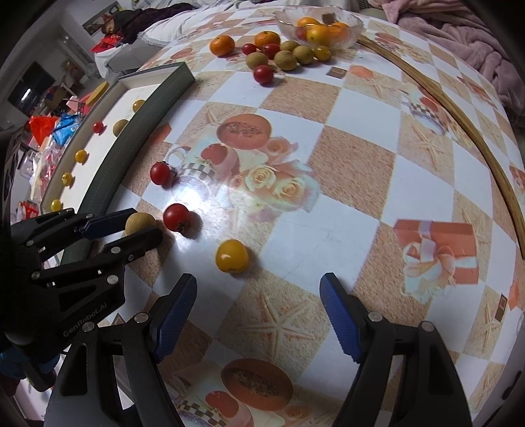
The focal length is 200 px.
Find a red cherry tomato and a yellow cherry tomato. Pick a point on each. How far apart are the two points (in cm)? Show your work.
Red cherry tomato: pixel (176, 218), depth ≈ 13.8 cm
Yellow cherry tomato: pixel (232, 258), depth ≈ 12.1 cm
Difference across the image ≈ 5.1 cm
Depth difference = 13.8 − 12.1 = 1.7 cm
Total distance = √(difference across the image² + depth difference²) = √(5.1² + 1.7²) = 5.4 cm
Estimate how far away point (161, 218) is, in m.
0.162
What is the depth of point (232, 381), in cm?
11.2
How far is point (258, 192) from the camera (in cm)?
14.7
